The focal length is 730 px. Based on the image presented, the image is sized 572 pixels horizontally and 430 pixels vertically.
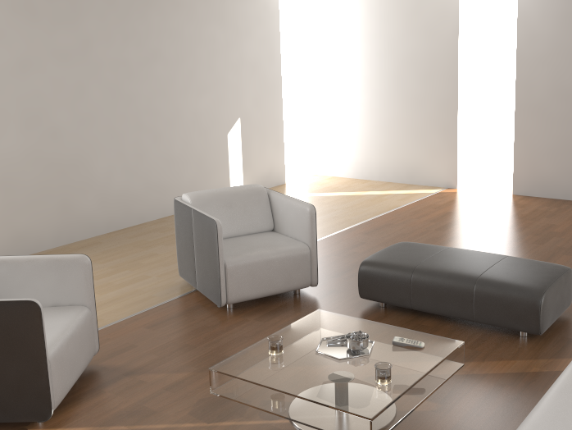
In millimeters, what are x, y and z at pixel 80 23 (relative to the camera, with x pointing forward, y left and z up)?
(6760, 1881, 1760)

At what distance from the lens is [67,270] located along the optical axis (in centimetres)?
415

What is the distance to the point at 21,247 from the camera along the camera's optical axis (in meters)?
6.58

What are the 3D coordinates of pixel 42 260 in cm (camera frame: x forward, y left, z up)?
(415, 135, -25)

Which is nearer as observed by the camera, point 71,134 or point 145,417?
point 145,417

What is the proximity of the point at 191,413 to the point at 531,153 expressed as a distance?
18.7ft

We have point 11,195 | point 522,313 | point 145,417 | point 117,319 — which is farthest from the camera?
point 11,195

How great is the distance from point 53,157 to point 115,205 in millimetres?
861

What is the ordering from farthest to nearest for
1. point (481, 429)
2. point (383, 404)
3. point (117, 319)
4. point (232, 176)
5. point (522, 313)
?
point (232, 176)
point (117, 319)
point (522, 313)
point (481, 429)
point (383, 404)

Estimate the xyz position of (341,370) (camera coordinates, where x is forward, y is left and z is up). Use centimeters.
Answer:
(339, -26, -72)

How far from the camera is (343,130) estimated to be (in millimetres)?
9585

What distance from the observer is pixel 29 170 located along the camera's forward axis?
654 centimetres

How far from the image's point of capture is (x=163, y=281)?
5755 millimetres

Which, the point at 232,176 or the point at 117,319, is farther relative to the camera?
the point at 232,176

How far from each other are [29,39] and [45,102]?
0.56 m

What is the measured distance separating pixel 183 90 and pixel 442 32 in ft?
10.2

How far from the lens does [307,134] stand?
9966 millimetres

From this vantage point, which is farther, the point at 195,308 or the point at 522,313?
the point at 195,308

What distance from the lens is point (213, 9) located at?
8.08 meters

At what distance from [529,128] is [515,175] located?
0.57 meters

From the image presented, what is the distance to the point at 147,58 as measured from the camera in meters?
7.43

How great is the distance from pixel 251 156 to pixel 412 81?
218 cm

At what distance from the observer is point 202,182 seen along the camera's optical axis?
27.1 feet
